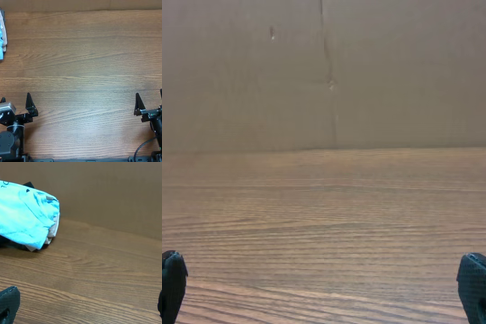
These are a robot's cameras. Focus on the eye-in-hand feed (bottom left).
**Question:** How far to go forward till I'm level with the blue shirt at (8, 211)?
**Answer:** 263mm

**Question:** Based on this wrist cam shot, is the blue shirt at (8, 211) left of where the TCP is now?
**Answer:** yes

